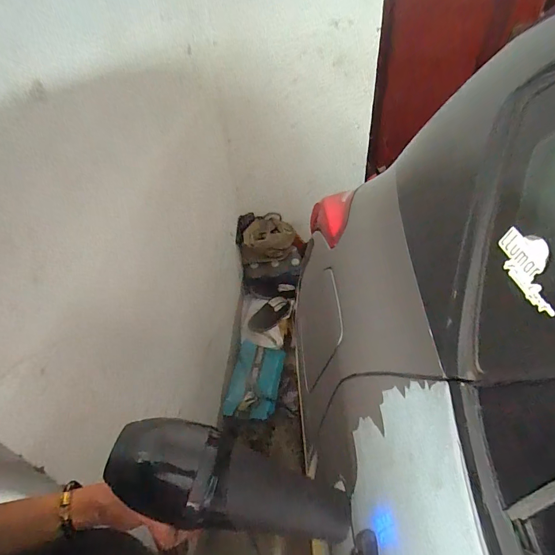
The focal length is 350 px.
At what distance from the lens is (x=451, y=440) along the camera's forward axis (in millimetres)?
339

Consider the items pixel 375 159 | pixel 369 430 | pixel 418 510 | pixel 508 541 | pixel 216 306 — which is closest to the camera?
pixel 508 541

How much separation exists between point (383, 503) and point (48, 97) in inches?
25.06

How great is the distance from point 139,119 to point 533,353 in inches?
34.09

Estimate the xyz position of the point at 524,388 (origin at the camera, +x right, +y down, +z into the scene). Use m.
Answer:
(0.202, 0.091, 0.289)

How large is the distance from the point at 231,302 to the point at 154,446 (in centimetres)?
101.2

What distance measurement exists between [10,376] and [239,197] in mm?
1398

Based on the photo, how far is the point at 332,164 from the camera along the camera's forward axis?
156.5 centimetres

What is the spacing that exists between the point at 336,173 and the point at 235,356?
36.56 inches

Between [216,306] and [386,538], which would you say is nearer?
[386,538]

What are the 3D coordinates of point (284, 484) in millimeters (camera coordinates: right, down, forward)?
(6, 202, 345)

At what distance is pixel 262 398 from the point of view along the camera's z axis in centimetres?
138.0

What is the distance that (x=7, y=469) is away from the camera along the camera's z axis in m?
0.415

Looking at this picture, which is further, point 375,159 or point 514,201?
point 375,159

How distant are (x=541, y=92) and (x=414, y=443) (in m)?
0.375

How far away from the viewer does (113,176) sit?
0.533m

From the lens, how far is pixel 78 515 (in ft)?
1.215

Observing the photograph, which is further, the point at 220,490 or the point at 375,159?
the point at 375,159

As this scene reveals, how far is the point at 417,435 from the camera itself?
37.4cm

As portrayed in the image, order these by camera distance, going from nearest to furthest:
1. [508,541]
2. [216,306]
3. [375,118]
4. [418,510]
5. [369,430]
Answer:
[508,541], [418,510], [369,430], [216,306], [375,118]

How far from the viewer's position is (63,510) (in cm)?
36.4

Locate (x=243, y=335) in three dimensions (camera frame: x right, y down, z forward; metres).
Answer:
(-0.153, 0.255, 1.561)

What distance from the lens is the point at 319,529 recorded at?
1.115 ft
